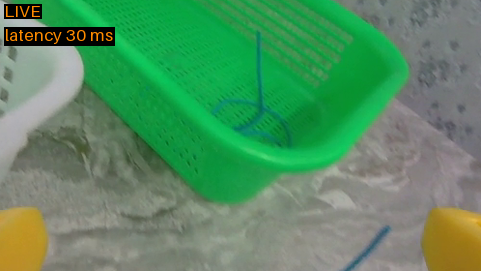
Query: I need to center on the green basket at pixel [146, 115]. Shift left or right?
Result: left
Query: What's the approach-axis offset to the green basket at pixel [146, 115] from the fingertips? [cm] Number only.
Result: 16
